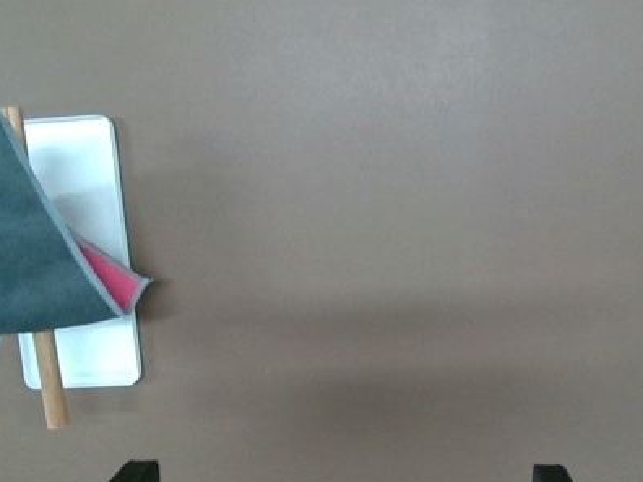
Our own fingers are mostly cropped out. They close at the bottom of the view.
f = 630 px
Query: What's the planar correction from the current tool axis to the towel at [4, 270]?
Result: You'd go 258 mm to the left and 16 mm up.
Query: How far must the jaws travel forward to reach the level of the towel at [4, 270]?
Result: Still 272 mm.
